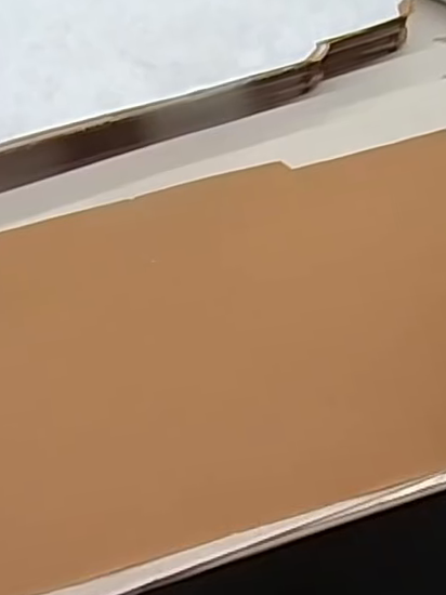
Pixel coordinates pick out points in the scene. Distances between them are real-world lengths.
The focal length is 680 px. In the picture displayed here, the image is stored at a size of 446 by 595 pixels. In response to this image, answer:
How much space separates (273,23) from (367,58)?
0.234ft

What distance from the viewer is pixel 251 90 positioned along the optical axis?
42.6cm

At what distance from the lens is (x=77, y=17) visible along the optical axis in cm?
42.0

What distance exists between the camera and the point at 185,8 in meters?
0.431

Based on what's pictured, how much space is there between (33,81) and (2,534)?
358 mm

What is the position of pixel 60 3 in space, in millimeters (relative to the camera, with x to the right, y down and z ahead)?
(-109, -198, 422)

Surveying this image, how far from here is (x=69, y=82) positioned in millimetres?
405

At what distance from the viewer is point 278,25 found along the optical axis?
1.416 ft

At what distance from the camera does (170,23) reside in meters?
0.426

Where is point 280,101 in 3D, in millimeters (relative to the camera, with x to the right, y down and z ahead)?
(38, -131, 442)

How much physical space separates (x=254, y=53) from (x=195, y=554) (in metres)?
0.292

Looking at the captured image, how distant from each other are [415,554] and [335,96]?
0.307 meters

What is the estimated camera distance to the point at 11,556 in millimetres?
554

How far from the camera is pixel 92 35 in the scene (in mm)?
417

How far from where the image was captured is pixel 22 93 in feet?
1.316

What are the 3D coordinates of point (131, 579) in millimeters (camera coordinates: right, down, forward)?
(-47, 135, 354)
